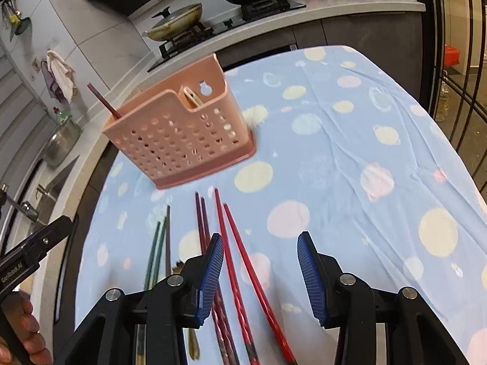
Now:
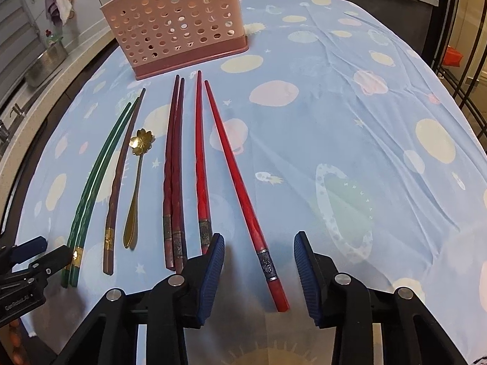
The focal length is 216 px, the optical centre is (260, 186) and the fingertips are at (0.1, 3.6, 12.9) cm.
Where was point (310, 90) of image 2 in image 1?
[320, 212]
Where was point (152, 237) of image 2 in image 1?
[212, 352]
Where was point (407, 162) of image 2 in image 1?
[407, 272]
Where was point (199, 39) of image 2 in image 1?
[206, 152]
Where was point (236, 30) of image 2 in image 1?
[240, 138]
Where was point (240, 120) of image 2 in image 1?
[263, 254]
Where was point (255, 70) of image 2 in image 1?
[267, 187]
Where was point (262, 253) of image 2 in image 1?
[291, 363]
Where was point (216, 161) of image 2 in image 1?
[250, 295]
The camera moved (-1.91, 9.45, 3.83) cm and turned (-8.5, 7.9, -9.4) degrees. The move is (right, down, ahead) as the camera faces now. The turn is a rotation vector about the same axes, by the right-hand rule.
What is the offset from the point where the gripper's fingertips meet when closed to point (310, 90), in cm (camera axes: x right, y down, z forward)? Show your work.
In image 1: (320, 212)
Lens distortion: too large to triangulate
Estimated depth ≈ 19.5 cm
Right of the camera ≈ 4.9 cm
Down from the camera ≈ -9.4 cm
Offset = (right, down, depth) − fingertips = (4.9, -9.4, 19.5) − (0.1, 3.6, 12.9) = (4.8, -13.0, 6.6) cm
Between the fingers? no
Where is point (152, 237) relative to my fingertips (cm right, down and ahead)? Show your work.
In image 1: (212, 352)
Lens distortion: too large to triangulate
Estimated depth ≈ 14.5 cm
Right of the camera ≈ -8.1 cm
Down from the camera ≈ 3.9 cm
Offset = (right, down, depth) − fingertips = (-8.1, 3.9, 14.5) − (0.1, 3.6, 12.9) = (-8.2, 0.3, 1.6) cm
Between the fingers? no
